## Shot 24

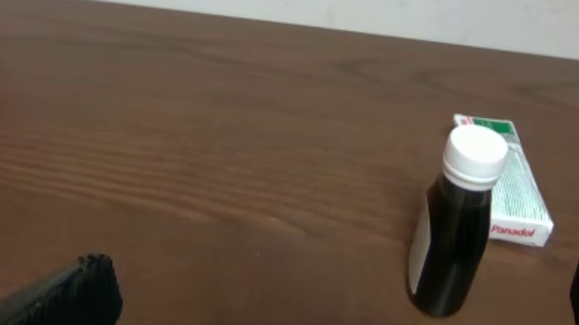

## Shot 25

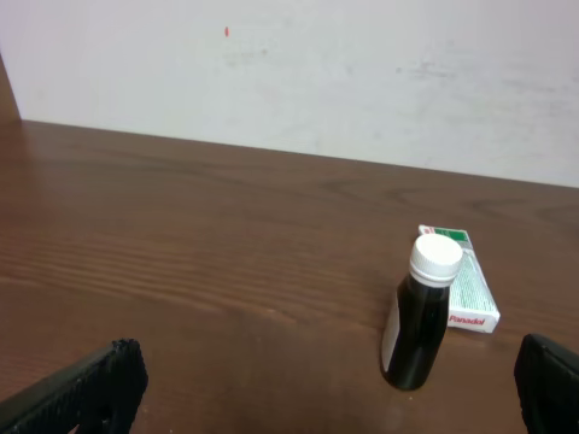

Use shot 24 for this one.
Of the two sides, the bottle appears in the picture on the right.
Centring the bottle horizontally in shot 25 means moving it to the left.
